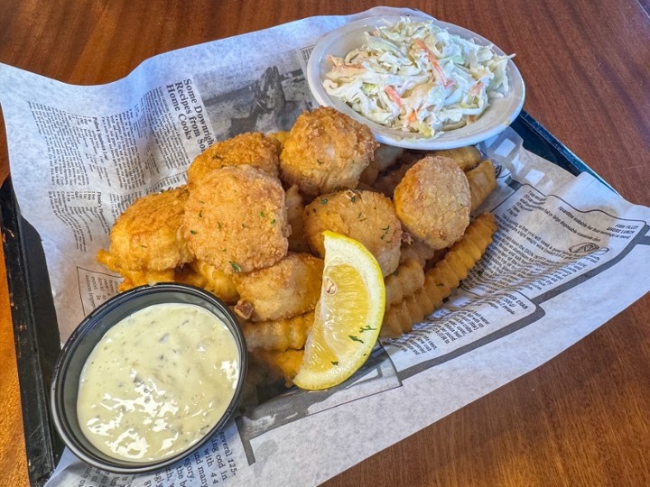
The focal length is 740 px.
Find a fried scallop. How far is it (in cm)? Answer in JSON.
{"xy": [236, 219], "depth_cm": 31.8}
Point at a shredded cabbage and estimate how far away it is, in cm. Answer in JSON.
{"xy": [419, 78], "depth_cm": 41.7}
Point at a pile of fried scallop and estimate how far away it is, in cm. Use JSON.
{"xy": [287, 221], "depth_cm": 33.4}
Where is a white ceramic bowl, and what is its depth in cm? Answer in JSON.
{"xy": [401, 137], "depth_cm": 39.4}
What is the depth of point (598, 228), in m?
0.349
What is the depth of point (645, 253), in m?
0.324
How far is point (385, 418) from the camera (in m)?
0.289
